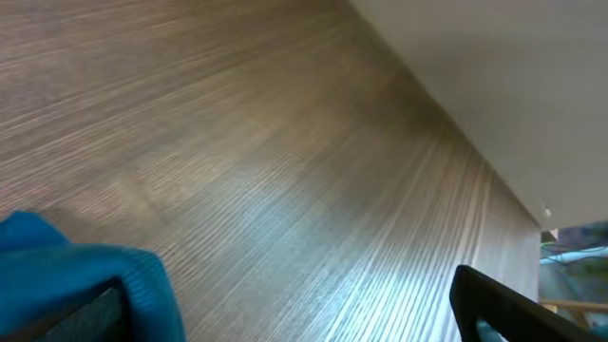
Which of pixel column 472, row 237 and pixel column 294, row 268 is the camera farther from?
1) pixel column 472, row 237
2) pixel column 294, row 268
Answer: 1) pixel column 472, row 237
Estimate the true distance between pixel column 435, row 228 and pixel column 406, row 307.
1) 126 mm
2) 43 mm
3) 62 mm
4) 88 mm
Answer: 1) 126 mm
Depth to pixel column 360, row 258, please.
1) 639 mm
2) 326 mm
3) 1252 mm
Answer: 2) 326 mm
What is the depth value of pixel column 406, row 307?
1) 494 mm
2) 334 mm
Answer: 2) 334 mm
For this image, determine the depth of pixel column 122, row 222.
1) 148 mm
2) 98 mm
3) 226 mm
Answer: 3) 226 mm
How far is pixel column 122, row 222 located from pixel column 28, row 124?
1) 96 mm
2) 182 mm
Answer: 1) 96 mm
